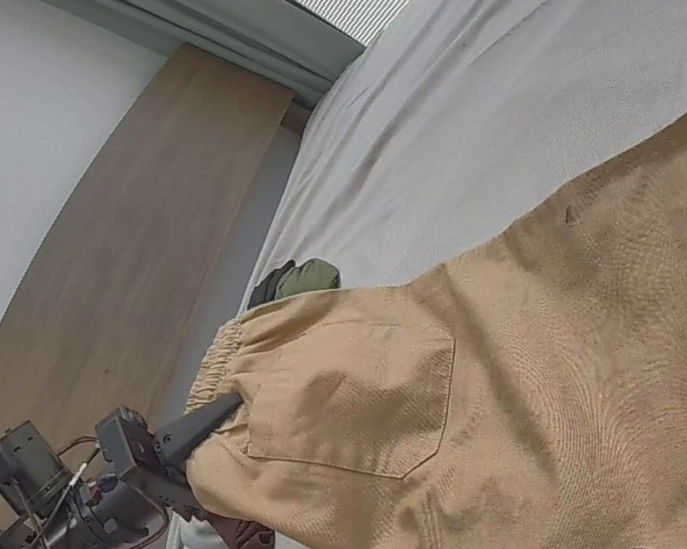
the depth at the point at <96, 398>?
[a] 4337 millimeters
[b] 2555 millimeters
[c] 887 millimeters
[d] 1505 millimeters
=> c
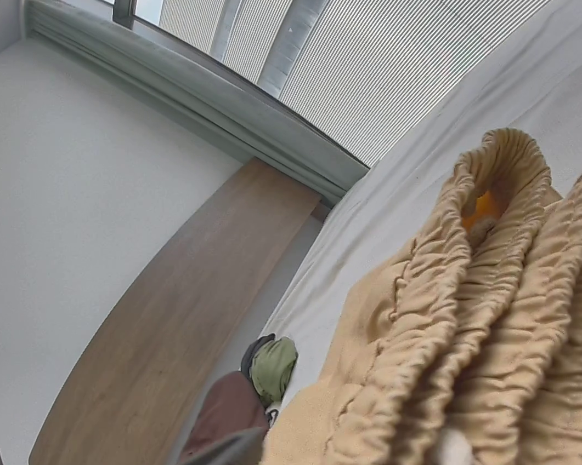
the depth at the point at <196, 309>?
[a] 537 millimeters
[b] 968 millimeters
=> b
